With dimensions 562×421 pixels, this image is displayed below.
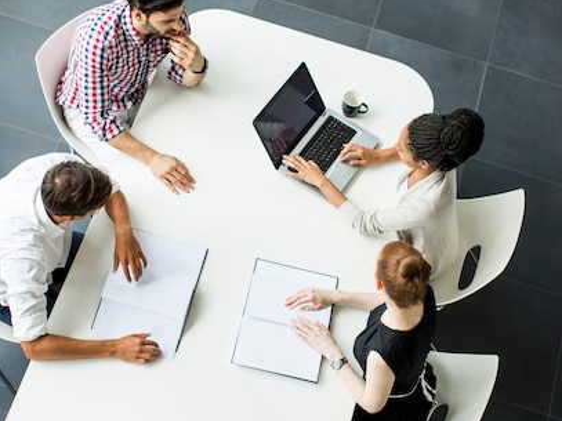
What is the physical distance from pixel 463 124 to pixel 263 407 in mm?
1026

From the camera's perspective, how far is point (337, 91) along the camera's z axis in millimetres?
3101

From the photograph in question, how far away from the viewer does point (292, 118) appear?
2.96 meters

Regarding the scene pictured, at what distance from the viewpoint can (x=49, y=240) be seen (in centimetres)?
260

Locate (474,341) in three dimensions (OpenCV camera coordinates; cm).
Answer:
(80, 55, 366)

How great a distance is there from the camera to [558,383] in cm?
363

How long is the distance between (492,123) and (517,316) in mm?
961

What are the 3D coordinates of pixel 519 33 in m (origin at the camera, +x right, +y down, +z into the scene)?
(1.20, -0.89, 4.42)

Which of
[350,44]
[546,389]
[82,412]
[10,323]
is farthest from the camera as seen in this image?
[350,44]

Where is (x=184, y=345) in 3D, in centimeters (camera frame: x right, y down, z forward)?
(-28, 39, 255)

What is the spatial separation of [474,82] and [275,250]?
1.93 metres

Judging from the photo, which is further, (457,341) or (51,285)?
(457,341)

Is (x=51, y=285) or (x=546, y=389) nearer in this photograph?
(x=51, y=285)

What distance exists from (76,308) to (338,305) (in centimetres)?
78

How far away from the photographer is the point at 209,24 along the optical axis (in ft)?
10.4

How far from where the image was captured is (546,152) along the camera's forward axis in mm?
4146

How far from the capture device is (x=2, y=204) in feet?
8.41

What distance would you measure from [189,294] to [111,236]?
307mm

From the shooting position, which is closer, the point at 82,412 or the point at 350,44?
the point at 82,412

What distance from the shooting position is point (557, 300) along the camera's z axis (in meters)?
3.80

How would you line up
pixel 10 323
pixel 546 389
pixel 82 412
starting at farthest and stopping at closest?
pixel 546 389, pixel 10 323, pixel 82 412

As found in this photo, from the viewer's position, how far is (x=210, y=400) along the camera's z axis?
248 cm

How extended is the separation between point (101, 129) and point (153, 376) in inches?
35.1
